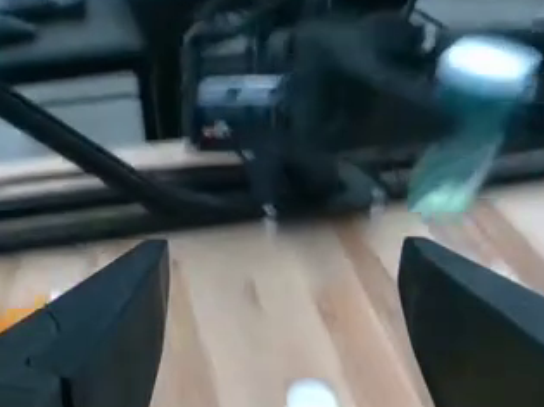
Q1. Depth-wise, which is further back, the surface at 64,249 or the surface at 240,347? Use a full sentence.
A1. Depth comparison of the surface at 64,249 and the surface at 240,347: the farther is the surface at 64,249.

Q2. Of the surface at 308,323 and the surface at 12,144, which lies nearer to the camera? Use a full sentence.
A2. The surface at 308,323 and the surface at 12,144 differ in depth, and the closer of them is the surface at 308,323.

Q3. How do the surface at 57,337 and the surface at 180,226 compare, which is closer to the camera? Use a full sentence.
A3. Between the surface at 57,337 and the surface at 180,226, the one that comes first in depth is the surface at 57,337.

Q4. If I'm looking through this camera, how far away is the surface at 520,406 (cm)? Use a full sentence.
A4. The camera is separated from the surface at 520,406 by 7.2 cm.

